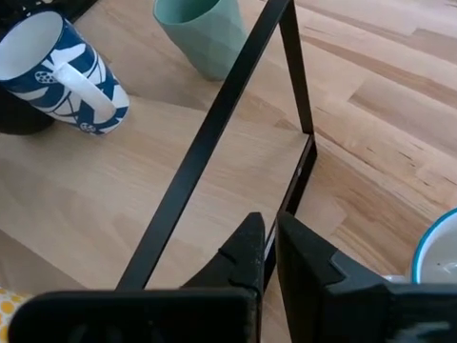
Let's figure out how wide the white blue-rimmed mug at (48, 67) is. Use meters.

About 0.075 m.

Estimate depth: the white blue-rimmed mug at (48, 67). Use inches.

About 10.0 in.

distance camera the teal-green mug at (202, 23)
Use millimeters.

About 303 mm.

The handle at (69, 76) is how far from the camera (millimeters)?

About 269 mm.

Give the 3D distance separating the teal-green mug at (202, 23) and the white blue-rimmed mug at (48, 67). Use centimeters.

About 14.4 cm.

